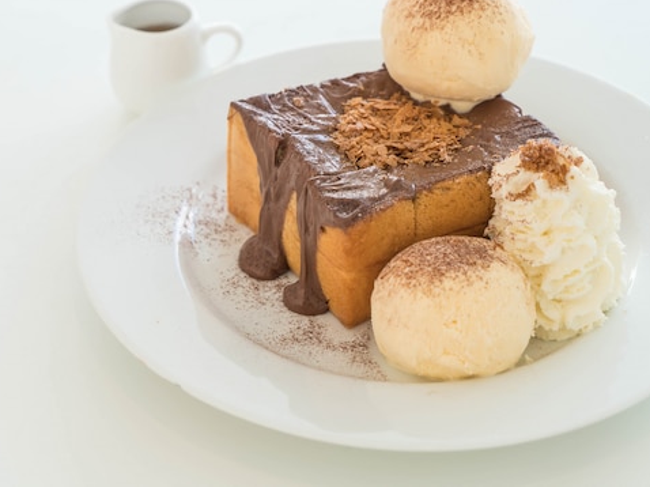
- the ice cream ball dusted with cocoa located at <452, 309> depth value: 52.2 cm
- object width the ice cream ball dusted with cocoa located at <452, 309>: 6.0 cm
